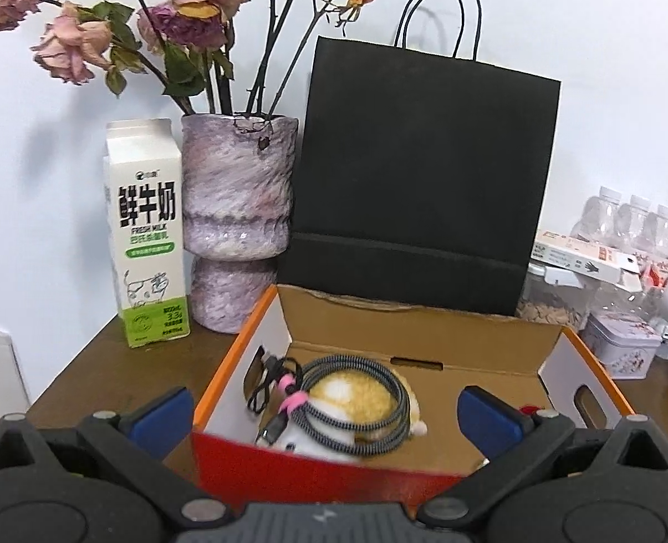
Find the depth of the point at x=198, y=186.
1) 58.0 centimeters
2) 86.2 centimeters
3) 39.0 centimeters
3

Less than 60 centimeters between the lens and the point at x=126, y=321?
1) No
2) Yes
2

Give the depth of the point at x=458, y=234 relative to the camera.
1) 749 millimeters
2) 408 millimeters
2

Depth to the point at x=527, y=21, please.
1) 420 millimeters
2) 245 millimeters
1

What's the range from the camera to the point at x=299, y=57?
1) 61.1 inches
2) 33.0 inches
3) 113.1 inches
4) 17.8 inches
4

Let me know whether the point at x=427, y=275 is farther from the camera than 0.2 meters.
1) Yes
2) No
1

